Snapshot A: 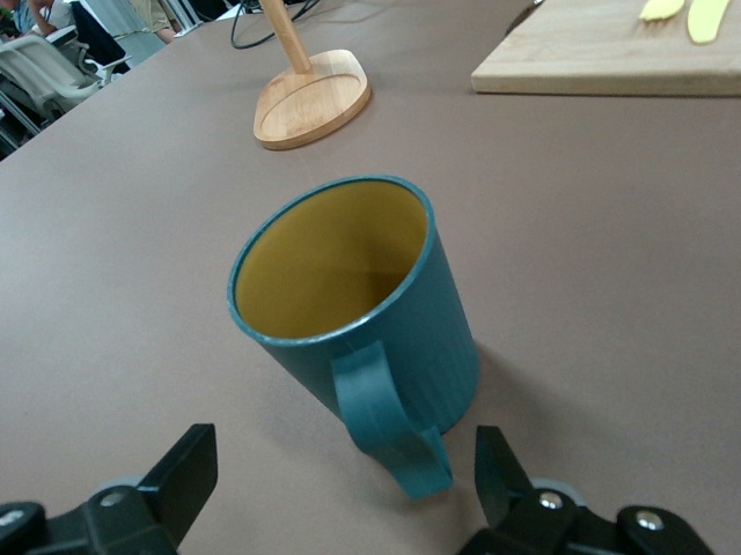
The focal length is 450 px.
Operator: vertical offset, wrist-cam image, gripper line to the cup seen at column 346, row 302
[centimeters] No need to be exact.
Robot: 5 centimetres up
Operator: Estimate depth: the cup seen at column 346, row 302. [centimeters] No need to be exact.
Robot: 23 centimetres
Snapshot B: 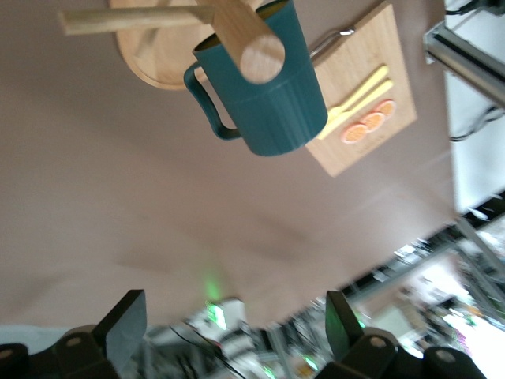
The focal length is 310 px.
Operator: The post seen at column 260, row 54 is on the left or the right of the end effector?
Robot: right
